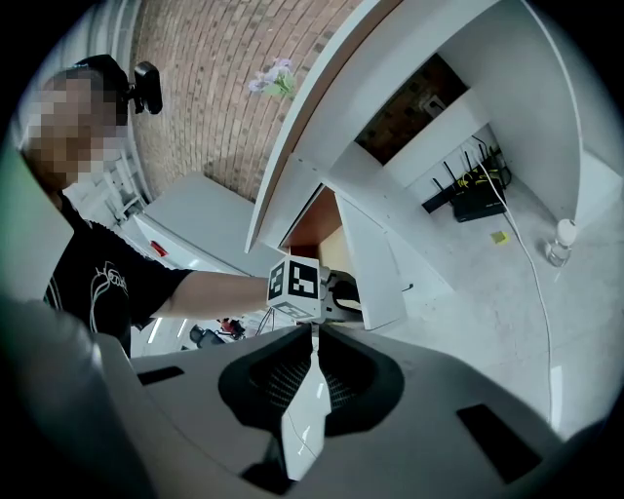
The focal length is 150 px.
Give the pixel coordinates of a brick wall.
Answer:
(205, 87)

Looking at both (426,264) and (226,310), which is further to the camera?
(426,264)

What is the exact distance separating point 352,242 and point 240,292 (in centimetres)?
23.7

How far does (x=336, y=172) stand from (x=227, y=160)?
976mm

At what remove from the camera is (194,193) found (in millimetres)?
834

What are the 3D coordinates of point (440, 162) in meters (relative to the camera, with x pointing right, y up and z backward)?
(0.589, 0.406, -0.496)

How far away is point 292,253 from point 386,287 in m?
0.353

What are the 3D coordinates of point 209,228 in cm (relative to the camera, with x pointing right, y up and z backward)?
(-65.3, 13.1, -80.5)

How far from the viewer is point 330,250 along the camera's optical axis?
50.3 centimetres

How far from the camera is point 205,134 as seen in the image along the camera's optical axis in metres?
0.721

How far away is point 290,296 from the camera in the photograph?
0.625ft

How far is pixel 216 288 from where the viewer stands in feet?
0.817

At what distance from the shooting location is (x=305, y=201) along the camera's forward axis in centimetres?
32.9

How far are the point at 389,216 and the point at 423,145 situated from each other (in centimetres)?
45.9

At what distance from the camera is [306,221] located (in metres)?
0.406

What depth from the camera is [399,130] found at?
53.8 centimetres

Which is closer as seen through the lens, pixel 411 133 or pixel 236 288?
pixel 236 288

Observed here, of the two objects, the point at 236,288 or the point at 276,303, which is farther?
the point at 236,288
